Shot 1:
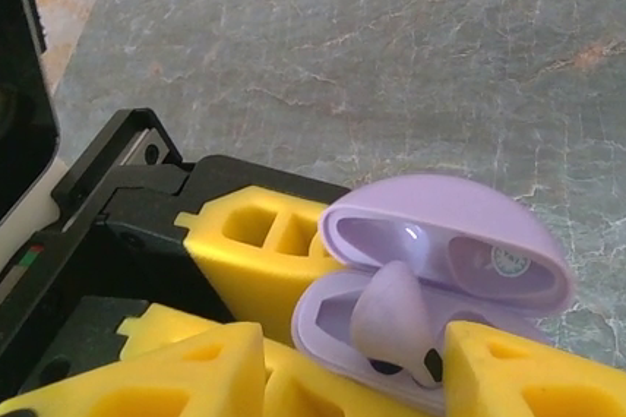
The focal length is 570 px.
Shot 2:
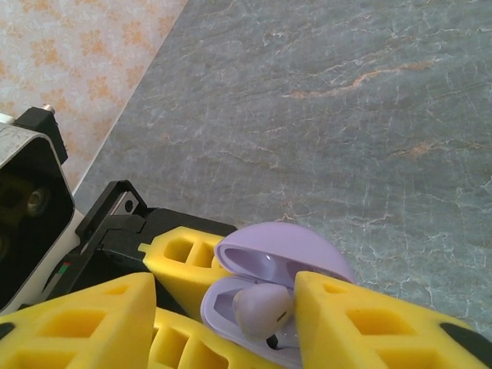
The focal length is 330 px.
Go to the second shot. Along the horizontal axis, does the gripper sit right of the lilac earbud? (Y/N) N
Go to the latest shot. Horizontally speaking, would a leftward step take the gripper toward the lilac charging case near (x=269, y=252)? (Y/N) N
